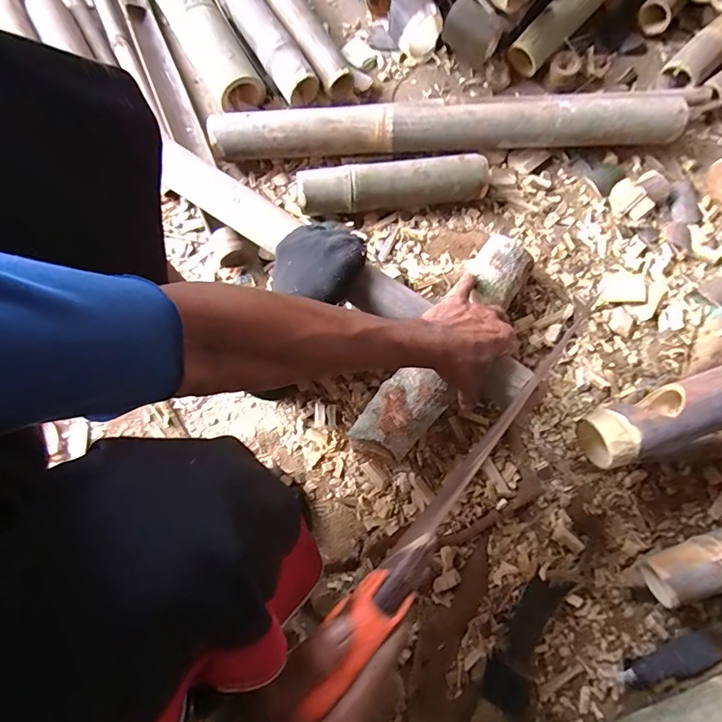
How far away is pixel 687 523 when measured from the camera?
1.826ft

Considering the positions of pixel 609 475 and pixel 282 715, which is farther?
pixel 609 475

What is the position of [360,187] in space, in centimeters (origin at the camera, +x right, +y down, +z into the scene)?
(0.0, -23.5, 58.5)

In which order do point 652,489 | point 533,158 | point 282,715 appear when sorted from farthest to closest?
point 533,158 → point 652,489 → point 282,715

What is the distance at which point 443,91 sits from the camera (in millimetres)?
673

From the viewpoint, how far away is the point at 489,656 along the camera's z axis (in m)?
0.527

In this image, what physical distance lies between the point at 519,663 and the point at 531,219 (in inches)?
22.76

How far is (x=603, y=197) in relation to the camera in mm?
634

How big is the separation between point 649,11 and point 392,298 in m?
0.618

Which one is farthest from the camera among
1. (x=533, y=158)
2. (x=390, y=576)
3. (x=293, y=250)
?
(x=533, y=158)

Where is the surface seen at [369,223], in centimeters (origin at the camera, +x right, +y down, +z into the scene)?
(1.3, -20.0, 62.9)

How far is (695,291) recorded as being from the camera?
610mm

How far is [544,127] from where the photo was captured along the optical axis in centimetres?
60.0

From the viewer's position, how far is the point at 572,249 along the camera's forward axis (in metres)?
0.624

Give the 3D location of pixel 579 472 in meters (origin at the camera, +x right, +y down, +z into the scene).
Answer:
(0.287, 0.147, 0.570)

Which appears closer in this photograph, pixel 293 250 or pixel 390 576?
pixel 390 576

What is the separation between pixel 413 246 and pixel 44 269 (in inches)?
19.19

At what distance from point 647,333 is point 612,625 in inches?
15.02

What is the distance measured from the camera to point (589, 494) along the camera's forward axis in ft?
1.860

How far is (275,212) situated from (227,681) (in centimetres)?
49.5

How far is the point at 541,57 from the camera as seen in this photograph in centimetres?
64.8

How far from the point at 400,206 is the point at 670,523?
55.1cm

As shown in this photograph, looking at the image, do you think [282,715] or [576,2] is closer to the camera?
[282,715]
